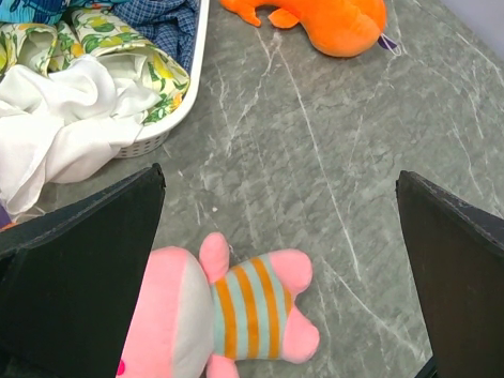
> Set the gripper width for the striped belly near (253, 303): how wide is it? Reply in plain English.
The striped belly near (253, 303) is roughly 6.7 centimeters across.
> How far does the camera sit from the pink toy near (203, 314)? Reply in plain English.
The camera sees the pink toy near (203, 314) at a depth of 32.3 centimeters.
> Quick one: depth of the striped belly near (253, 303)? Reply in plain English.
The striped belly near (253, 303) lies at roughly 34.6 centimeters from the camera.
